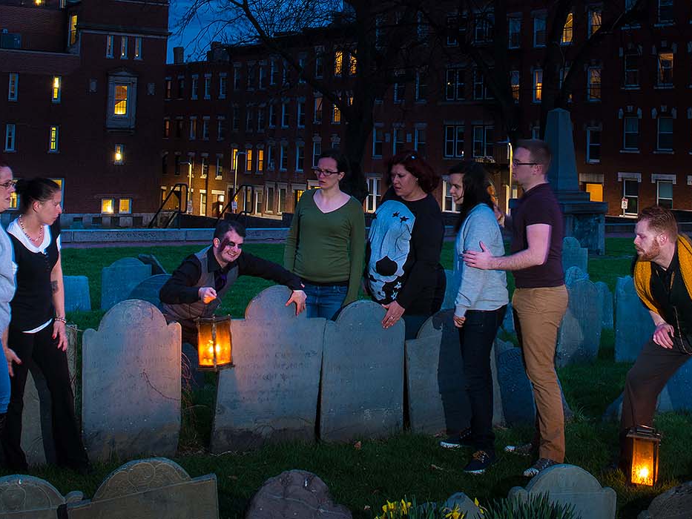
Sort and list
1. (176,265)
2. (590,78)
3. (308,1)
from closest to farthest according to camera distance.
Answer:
(176,265) < (308,1) < (590,78)

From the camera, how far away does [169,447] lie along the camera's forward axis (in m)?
7.04

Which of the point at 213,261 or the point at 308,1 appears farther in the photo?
the point at 308,1

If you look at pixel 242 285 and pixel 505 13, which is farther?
pixel 505 13

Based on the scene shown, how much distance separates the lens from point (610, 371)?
10.1 metres

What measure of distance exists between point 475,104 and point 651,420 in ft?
160

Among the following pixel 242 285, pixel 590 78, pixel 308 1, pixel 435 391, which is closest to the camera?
pixel 435 391

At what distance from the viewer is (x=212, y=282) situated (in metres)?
7.84

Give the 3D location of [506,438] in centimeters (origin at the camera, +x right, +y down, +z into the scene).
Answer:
(113, 126, 760)

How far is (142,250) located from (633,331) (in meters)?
16.0

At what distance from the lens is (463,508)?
468 centimetres

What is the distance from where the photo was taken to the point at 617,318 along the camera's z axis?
10647 mm

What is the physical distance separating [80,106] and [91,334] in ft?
195

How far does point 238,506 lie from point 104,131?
6057cm

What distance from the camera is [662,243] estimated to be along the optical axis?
603 cm

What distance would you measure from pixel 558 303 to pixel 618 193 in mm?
43504

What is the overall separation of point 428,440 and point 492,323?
4.16 ft

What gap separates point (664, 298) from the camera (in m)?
6.25

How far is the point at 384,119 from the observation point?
199 ft

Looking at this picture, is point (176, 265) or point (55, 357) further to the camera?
point (176, 265)

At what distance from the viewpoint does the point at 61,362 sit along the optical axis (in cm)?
648

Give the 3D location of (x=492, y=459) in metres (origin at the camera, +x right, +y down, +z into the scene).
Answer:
(0.91, 1.24, 6.74)

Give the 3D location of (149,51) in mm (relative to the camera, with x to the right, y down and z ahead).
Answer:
(-11788, -12502, 66005)
